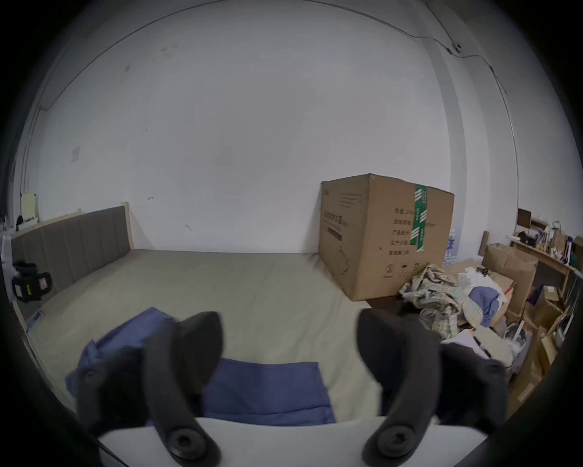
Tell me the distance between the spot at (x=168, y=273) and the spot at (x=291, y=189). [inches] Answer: 35.2 inches.
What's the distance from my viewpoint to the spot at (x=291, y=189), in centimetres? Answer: 110.0 centimetres.
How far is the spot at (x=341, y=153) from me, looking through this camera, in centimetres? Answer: 106.1 centimetres.
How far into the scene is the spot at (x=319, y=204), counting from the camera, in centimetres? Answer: 114.9 centimetres.
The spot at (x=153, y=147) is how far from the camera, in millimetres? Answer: 900 millimetres.
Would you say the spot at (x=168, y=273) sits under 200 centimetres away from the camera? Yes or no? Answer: Yes.
